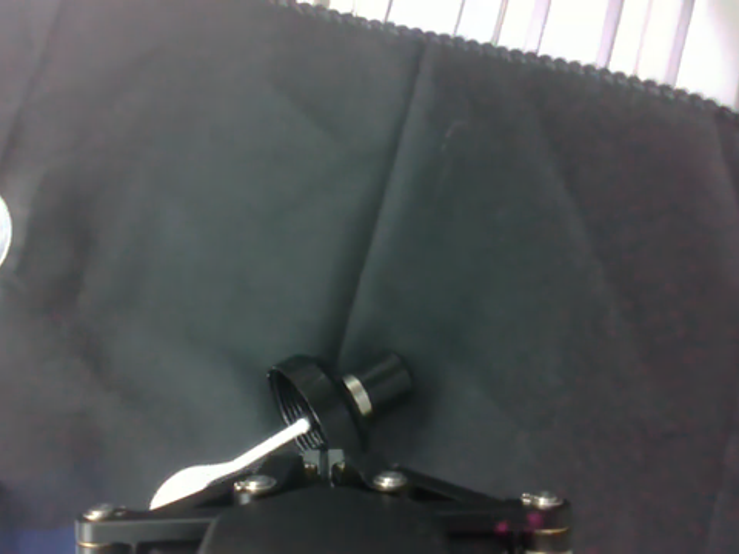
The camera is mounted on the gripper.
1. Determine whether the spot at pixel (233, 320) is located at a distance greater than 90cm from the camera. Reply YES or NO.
NO
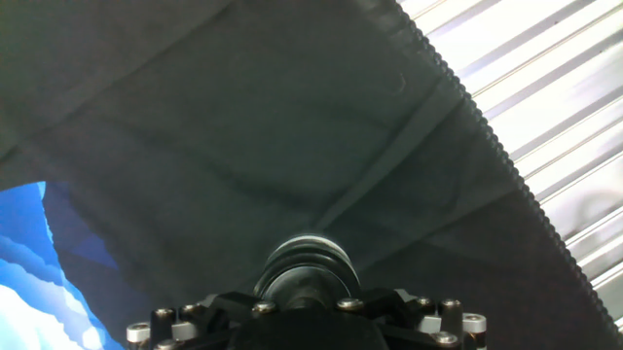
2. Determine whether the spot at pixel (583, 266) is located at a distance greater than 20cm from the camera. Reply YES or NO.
YES
